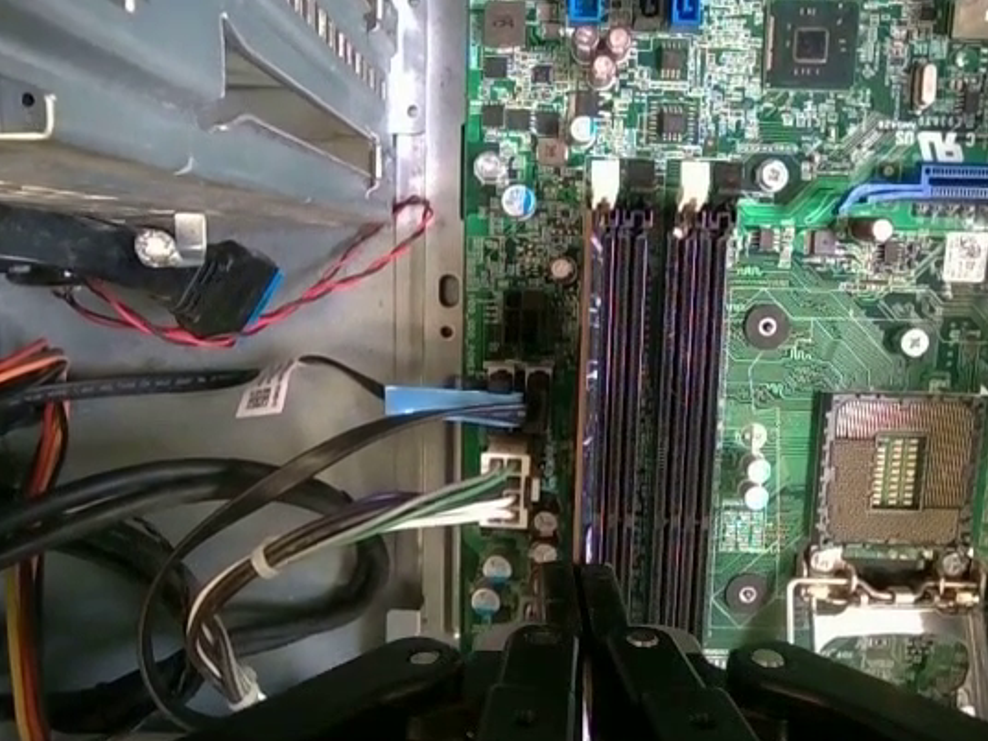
Find the true width of the square processor socket at (898, 474).
A) 0.087 metres
B) 0.042 metres
B) 0.042 metres
Work out how far the square processor socket at (898, 474) is from the camera's viewpoint.
A) 0.394 metres
B) 0.197 metres
C) 0.049 metres
D) 0.099 metres
B) 0.197 metres
